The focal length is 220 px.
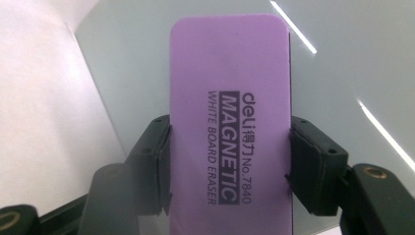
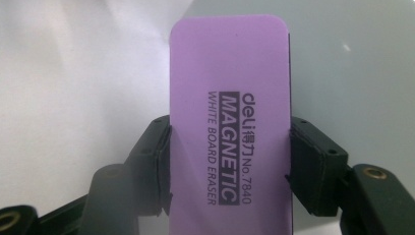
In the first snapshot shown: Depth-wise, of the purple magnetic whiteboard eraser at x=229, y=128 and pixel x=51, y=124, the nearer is the purple magnetic whiteboard eraser at x=229, y=128.
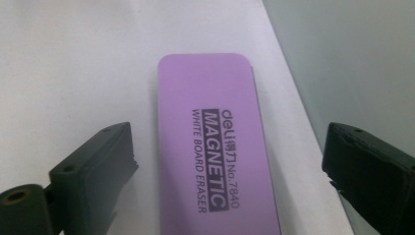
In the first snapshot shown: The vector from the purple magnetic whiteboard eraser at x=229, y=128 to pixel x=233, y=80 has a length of 1.7 cm.
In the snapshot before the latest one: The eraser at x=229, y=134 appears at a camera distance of 7.9 cm.
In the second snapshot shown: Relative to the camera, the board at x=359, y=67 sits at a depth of 11.5 cm.
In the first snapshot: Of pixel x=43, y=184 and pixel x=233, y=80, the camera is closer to pixel x=233, y=80.
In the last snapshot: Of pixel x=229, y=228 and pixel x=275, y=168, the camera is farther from pixel x=275, y=168.
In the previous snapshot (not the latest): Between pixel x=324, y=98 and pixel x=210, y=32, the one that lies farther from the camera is pixel x=324, y=98.
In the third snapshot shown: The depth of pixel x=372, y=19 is 10.8 cm.
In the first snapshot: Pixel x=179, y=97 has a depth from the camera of 8.1 cm.
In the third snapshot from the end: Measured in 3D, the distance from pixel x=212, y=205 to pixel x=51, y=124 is 12.6 cm.
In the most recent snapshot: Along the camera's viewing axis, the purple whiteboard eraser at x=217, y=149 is 10.1 cm out.
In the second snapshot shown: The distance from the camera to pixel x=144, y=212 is 6.7 cm.
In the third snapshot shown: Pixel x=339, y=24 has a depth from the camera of 12.2 cm.
